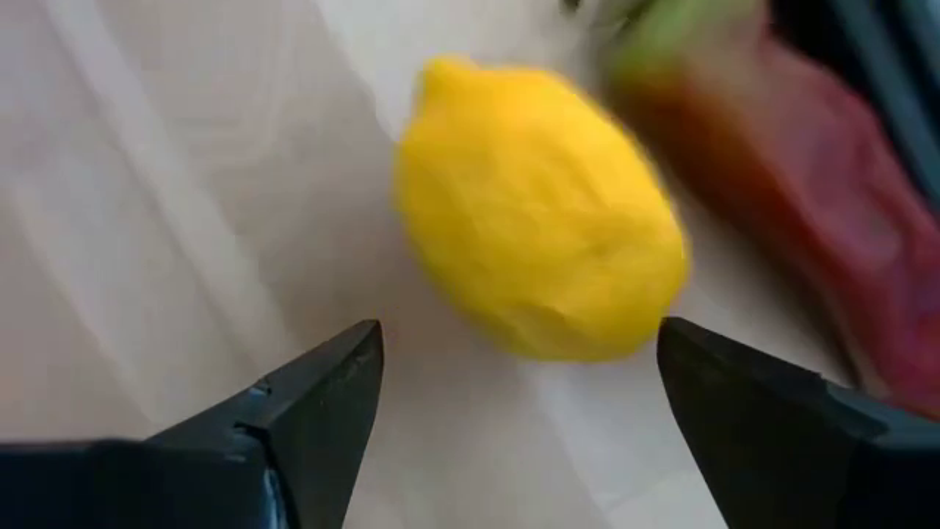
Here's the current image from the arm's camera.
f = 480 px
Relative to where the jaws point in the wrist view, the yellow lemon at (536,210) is 0.04 m up.
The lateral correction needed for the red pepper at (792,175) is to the right.
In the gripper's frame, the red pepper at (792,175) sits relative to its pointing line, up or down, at 0.04 m up.
